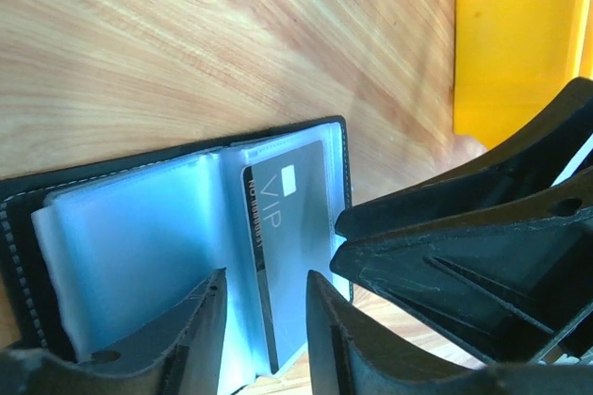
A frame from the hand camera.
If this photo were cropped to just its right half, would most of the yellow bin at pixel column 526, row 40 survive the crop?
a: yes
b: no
a
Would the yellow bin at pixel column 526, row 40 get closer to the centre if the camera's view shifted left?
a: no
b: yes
a
